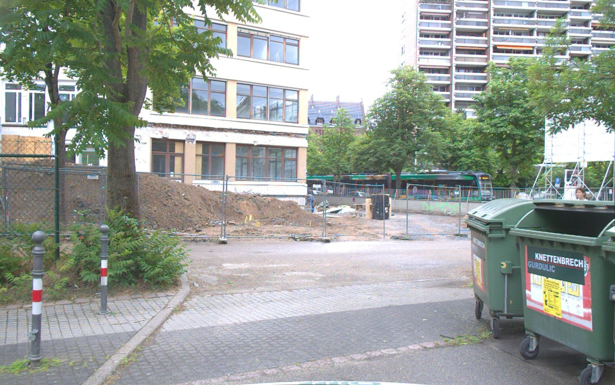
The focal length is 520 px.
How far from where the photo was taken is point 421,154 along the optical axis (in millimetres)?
46120

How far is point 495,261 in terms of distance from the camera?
18.7 ft

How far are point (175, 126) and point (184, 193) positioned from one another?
12822 millimetres

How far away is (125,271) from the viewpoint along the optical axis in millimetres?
7302

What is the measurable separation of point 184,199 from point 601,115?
15.9 metres

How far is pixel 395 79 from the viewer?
4872 cm

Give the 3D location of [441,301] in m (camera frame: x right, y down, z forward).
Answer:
(1.90, 1.58, 7.63)

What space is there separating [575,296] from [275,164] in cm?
3467

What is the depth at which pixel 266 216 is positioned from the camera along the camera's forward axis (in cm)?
2568

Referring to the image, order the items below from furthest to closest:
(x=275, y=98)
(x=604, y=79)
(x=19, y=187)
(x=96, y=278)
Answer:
(x=275, y=98) → (x=19, y=187) → (x=604, y=79) → (x=96, y=278)

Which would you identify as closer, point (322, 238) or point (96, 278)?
point (96, 278)

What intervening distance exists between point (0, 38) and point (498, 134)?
36.3 m

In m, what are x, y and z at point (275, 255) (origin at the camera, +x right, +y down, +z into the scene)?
(-0.93, 1.59, 13.17)

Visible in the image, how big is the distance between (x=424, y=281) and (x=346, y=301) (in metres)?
2.76

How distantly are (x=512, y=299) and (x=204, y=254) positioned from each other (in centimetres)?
899

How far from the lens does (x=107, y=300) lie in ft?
22.5

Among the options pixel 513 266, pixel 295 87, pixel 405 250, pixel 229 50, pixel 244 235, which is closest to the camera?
pixel 513 266

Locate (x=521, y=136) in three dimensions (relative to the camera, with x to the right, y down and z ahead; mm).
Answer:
(15102, -3668, 37438)

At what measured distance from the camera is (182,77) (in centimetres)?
746

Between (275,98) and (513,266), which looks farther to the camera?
(275,98)

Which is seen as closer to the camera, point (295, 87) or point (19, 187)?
point (19, 187)

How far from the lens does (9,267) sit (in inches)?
284

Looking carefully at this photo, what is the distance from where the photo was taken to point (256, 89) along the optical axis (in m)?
38.8
